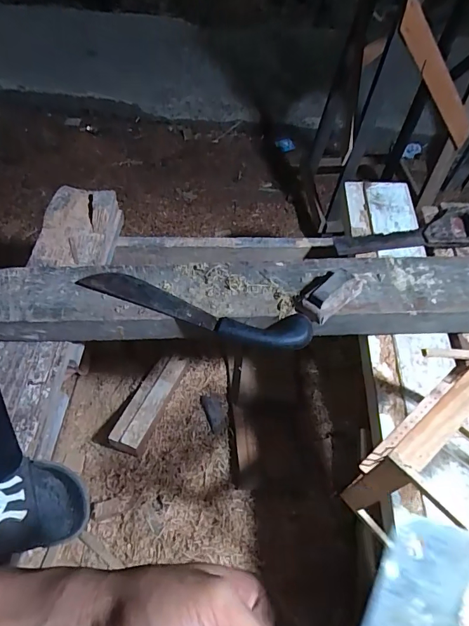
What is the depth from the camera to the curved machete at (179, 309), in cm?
63.9
